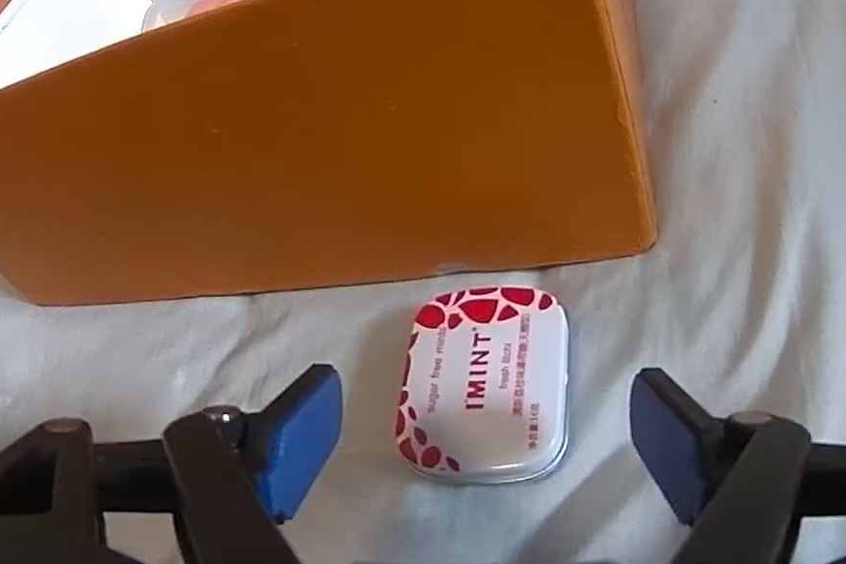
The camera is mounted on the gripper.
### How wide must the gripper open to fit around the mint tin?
47 millimeters

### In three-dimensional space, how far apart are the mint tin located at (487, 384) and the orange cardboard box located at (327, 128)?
81 millimeters

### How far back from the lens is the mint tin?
194 millimeters

